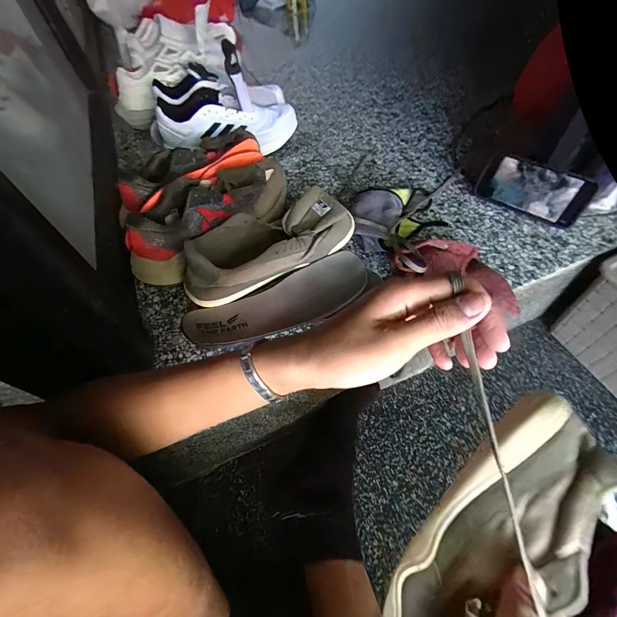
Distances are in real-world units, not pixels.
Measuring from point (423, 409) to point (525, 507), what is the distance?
0.32 meters

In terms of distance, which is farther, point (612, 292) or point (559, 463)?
point (612, 292)

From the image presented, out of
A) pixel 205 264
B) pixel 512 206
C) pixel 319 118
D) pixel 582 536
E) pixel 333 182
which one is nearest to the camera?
pixel 582 536

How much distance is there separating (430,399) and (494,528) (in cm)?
32.8

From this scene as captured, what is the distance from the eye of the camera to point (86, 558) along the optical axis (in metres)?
0.15

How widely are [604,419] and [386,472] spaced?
380mm

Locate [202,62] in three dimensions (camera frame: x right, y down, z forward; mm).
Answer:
(-272, -634, 809)

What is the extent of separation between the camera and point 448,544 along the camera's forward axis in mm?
248

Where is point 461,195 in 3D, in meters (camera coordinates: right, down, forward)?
(0.291, -0.215, 0.599)

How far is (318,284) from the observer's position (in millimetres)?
487

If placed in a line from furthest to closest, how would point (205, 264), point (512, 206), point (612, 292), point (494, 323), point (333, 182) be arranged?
point (333, 182)
point (512, 206)
point (612, 292)
point (205, 264)
point (494, 323)

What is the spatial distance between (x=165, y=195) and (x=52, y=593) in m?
0.48

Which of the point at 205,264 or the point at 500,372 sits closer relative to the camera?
the point at 205,264

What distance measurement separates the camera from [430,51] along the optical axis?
2.876ft

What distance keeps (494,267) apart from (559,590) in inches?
15.87

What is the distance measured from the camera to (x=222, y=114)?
0.65 meters

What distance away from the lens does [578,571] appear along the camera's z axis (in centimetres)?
21.4

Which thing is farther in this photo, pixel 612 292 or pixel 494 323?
pixel 612 292

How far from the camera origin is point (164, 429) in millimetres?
269

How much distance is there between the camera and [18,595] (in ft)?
0.39

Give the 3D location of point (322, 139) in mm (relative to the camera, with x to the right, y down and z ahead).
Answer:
(33, -397, 737)

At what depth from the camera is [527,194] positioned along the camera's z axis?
0.54 m

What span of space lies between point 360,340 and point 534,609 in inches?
8.35
